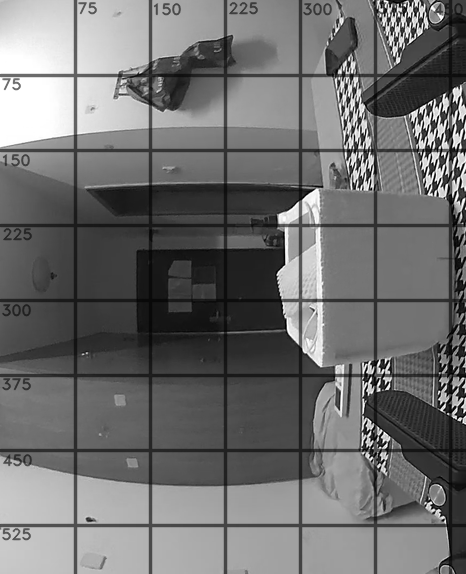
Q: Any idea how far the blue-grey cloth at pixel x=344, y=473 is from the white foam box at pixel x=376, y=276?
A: Approximately 1.29 metres
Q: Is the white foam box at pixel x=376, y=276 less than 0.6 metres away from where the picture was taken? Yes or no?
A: Yes
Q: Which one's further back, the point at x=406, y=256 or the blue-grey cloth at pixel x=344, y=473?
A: The blue-grey cloth at pixel x=344, y=473
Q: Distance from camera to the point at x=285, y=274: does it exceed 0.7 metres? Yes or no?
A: No
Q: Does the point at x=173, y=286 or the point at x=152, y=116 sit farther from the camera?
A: The point at x=173, y=286
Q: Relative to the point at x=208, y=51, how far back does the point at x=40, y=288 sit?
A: Approximately 1.08 metres
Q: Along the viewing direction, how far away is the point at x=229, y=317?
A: Approximately 4.15 metres
